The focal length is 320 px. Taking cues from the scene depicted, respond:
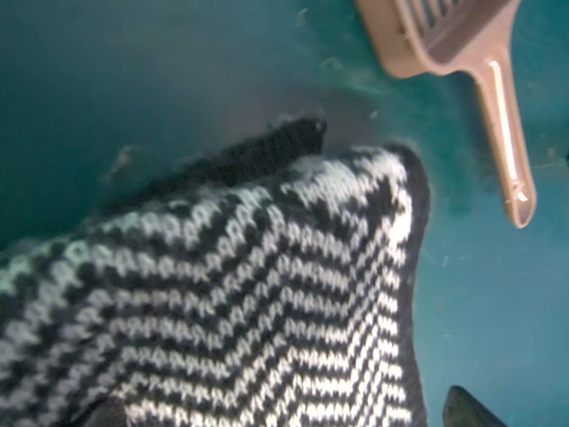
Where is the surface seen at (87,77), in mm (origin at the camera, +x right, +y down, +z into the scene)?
(-52, -34, 84)

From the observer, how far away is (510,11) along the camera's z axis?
0.130m

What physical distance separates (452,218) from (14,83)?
0.599 feet

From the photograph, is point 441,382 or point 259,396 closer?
point 259,396

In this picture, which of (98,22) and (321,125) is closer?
(98,22)

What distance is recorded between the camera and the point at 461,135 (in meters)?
0.161

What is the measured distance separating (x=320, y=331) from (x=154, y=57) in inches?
3.63

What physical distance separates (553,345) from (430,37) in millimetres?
261

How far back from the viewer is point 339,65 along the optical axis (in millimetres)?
119

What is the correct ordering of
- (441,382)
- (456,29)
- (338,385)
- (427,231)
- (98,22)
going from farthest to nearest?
1. (441,382)
2. (427,231)
3. (456,29)
4. (338,385)
5. (98,22)

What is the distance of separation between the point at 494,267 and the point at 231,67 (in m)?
0.190

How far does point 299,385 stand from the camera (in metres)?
0.102

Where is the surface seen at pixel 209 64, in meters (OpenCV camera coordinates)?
(-0.023, -0.043, 0.097)

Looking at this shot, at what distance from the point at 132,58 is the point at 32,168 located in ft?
0.123

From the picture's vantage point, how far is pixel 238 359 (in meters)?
0.093

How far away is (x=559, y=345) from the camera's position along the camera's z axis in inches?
10.36

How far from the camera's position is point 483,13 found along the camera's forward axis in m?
0.131

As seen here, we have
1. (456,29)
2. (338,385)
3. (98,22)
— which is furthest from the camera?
(456,29)

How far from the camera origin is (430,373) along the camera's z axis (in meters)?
0.179

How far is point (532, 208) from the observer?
0.572 feet

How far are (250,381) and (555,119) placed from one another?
245mm

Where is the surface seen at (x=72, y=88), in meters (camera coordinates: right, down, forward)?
(-0.056, -0.031, 0.083)

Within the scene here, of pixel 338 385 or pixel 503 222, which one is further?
pixel 503 222
